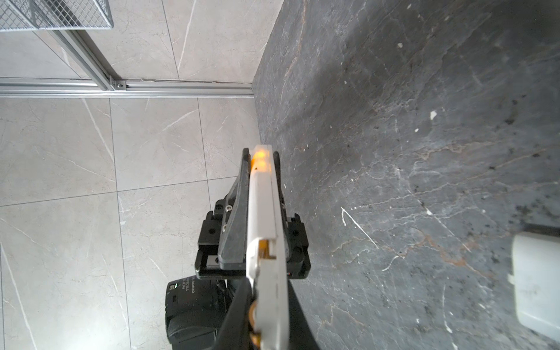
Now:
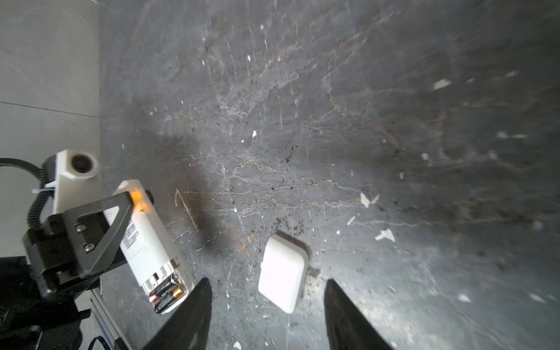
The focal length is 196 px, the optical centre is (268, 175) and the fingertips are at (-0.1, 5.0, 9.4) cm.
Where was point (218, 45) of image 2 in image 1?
[358, 57]
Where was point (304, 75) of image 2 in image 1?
[503, 4]
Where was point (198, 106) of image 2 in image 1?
[349, 122]
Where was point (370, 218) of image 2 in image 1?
out of view
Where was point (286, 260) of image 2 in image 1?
out of view
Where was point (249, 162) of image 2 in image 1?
[435, 149]
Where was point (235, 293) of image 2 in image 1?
[463, 327]
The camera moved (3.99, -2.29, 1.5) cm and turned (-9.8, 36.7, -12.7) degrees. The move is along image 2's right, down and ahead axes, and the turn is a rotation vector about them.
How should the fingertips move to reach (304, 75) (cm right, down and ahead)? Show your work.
Match in image 1: (503, 4)
Lens distortion: small
Corrected for the turn = (503, 4) rotated by (9.8, -36.7, 12.7) degrees = (348, 55)
Shift in x = 348 - 304 = 44 px
Pixels from centre = 348 - 268 = 80 px
Depth = (focal length * move right - pixels from centre * move ahead) / shift = (196 * 3.99 - 80 * 1.5) / 44 = (782.04 - 120) / 44 = 662.04 / 44 = 15.0 cm
Right of the camera ~ 2.8 cm
Down from the camera ~ -7.2 cm
From the fingertips = (right, down, depth) - fingertips = (2.8, -7.2, 15.0) - (-0.1, 5.0, 9.4) = (2.9, -12.2, 5.6) cm
Would closing now pinch that exact spot? no
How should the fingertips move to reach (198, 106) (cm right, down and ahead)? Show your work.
Match in image 1: (349, 122)
Lens distortion: small
Corrected for the turn = (349, 122) rotated by (9.8, -36.7, 12.7) degrees = (233, 93)
Shift in x = 233 - 198 = 35 px
Pixels from centre = 233 - 268 = -35 px
Depth = (focal length * move right - pixels from centre * move ahead) / shift = (196 * 3.99 - (-35) * 1.5) / 35 = (782.04 - (-52.5)) / 35 = 834.54 / 35 = 23.8 cm
Right of the camera ~ -8.5 cm
Down from the camera ~ -7.9 cm
From the fingertips = (right, down, depth) - fingertips = (-8.5, -7.9, 23.8) - (-0.1, 5.0, 9.4) = (-8.4, -12.9, 14.4) cm
Would closing now pinch that exact spot? no
